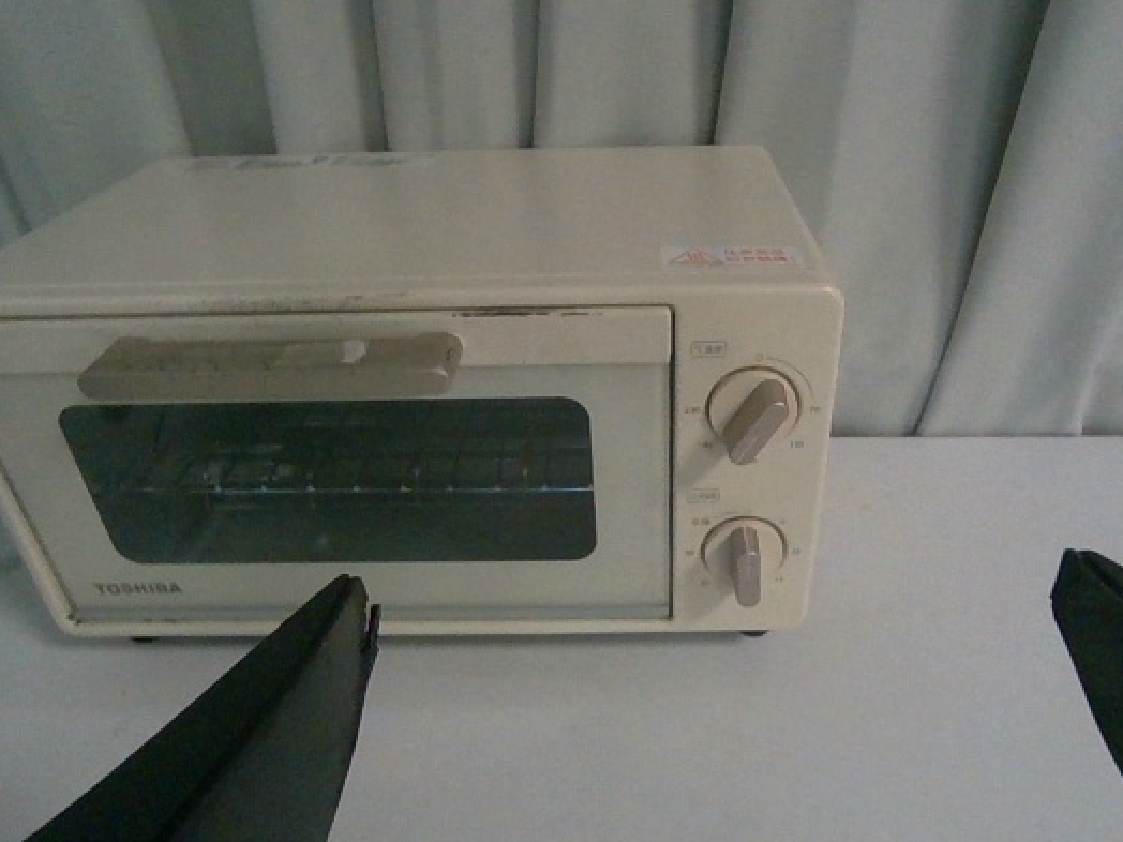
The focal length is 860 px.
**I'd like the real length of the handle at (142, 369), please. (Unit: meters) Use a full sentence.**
The physical length of the handle at (142, 369) comes to roughly 0.13 meters.

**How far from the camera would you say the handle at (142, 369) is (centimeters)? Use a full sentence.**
The handle at (142, 369) sits 29 centimeters from the camera.

